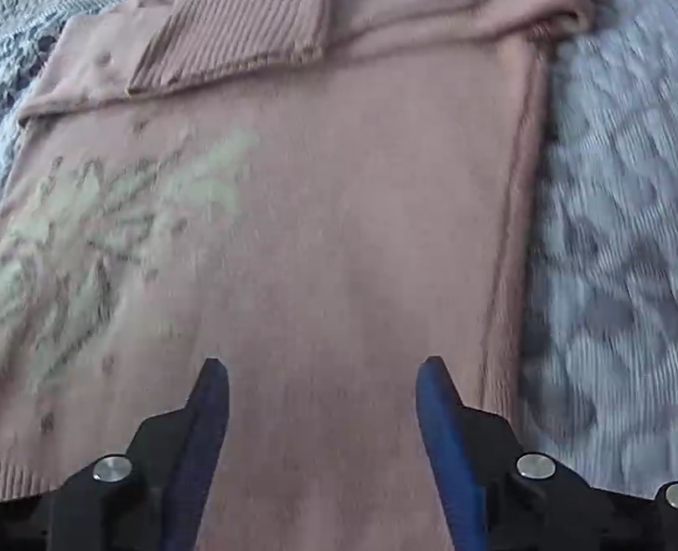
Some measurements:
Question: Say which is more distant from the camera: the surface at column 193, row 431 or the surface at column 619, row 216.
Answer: The surface at column 619, row 216

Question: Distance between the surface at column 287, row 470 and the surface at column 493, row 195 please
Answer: Approximately 15.0cm

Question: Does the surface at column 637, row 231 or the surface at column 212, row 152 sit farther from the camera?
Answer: The surface at column 212, row 152

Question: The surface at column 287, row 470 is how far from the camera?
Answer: Approximately 21.5cm

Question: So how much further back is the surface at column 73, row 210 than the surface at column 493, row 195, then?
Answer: Approximately 11.8cm

